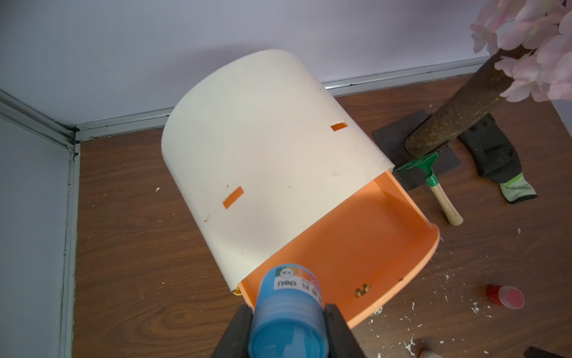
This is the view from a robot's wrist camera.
> Let me know how far beyond the spot at (x=287, y=128) the spot at (x=64, y=188) sits along the viewing direction. Roughly is fine.
26 cm.
> Check if the spot at (x=80, y=245) is closer to camera than the spot at (x=278, y=285).
No.
> Depth-wise, the spot at (x=486, y=188) or the spot at (x=115, y=284): which comes first?
The spot at (x=115, y=284).
> How far back from the lens is the spot at (x=454, y=227)? Roughly is fine.
42 cm.
> Find the real distance, not the image one, between the spot at (x=80, y=245) and the spot at (x=486, y=188). Roughly is fine.
85 cm.
> How far is the spot at (x=287, y=128) away from the spot at (x=278, y=285)? Roughly is fine.
13 cm.
